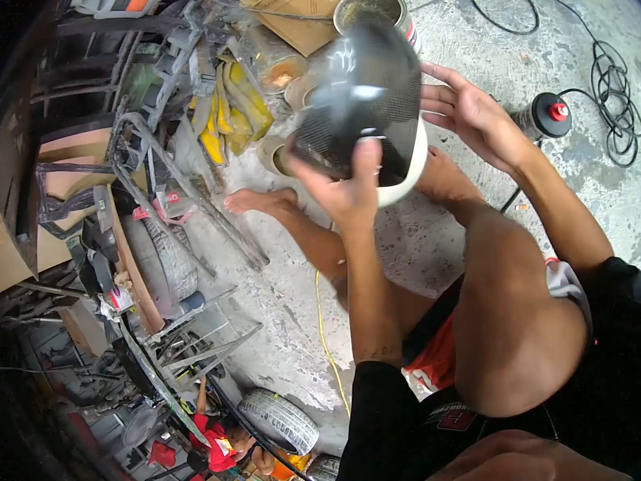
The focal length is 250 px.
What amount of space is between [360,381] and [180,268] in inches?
46.92

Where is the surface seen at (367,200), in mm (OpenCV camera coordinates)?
(50, -43, 260)

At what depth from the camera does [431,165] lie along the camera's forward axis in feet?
1.506

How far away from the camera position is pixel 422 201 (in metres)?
0.625

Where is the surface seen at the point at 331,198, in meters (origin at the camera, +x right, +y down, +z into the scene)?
(0.012, -0.046, 0.269)

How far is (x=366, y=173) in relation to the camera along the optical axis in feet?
0.783

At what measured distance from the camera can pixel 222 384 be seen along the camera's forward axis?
5.546 feet

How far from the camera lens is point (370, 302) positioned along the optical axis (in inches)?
13.24

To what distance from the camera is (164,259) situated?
1116mm

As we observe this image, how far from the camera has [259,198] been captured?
717 millimetres

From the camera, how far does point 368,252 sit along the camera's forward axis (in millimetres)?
312

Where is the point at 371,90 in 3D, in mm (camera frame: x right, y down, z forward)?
(43, -136, 190)

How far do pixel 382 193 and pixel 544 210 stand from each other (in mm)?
300

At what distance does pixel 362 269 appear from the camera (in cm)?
32.0

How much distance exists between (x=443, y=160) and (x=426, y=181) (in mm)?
61
